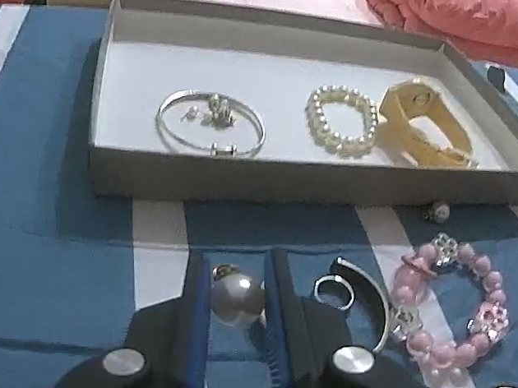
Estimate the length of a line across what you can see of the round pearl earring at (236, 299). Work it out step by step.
Real span ≈ 1.4 cm
Endpoints: (233, 327), (241, 272)
Apparent span = √((241 - 233)² + (327 - 272)²) = 56 px
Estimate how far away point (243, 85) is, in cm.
38.8
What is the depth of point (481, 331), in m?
0.228
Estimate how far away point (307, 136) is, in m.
0.349
